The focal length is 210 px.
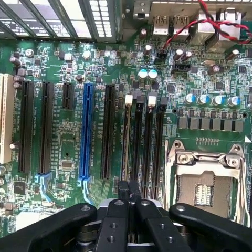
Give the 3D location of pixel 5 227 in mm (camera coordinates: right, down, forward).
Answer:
(-123, 103, 199)

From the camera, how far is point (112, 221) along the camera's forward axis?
8.9 cm

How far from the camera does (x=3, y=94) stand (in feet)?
0.60

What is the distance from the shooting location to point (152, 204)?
0.11 metres

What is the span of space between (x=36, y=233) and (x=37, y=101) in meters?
0.15

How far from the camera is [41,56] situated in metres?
0.20

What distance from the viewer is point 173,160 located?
200 mm

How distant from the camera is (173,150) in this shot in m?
0.20

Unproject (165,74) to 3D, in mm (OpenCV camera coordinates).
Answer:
(37, -50, 202)

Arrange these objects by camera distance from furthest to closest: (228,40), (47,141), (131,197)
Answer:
(47,141) > (228,40) > (131,197)

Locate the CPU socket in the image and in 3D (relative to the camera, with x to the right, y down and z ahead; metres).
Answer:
(204, 181), at (0.075, 0.052, 0.200)

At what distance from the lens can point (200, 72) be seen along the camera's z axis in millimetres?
203

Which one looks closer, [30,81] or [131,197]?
[131,197]

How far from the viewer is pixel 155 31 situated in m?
0.19

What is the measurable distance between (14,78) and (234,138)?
0.710 ft

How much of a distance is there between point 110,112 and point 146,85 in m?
0.04

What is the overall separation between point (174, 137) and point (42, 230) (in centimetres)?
14.9

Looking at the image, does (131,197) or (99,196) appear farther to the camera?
(99,196)

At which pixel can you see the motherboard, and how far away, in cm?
[74,58], 20.1 cm
